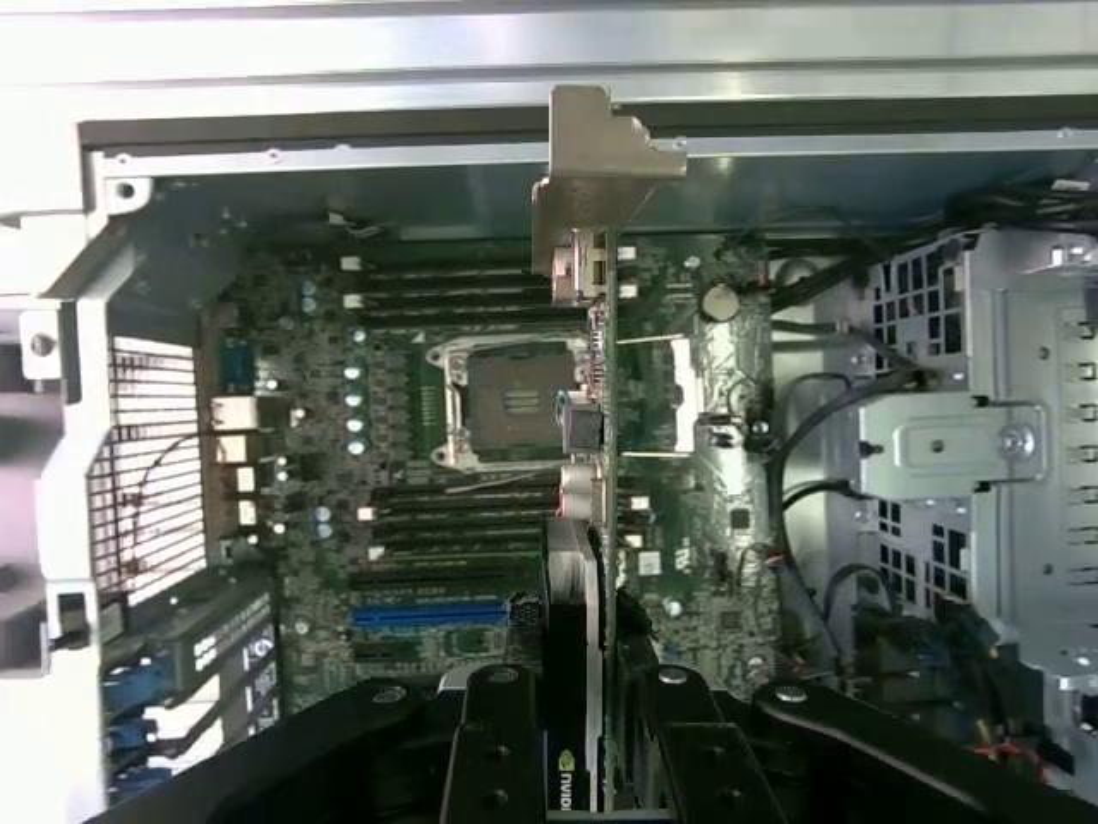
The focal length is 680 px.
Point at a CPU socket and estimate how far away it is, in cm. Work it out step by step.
Location: (505, 378)
Opposite edges: (508, 335), (508, 471)
Size in pixels = 471 - 335 = 136 px
Real size: about 7.5 cm
Distance from the camera = focal length * real size / size in pixels = 680 * 7.5 / 136 = 37.5 cm
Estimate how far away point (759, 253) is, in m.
0.380
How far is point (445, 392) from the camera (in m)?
0.376
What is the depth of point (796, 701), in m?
0.097
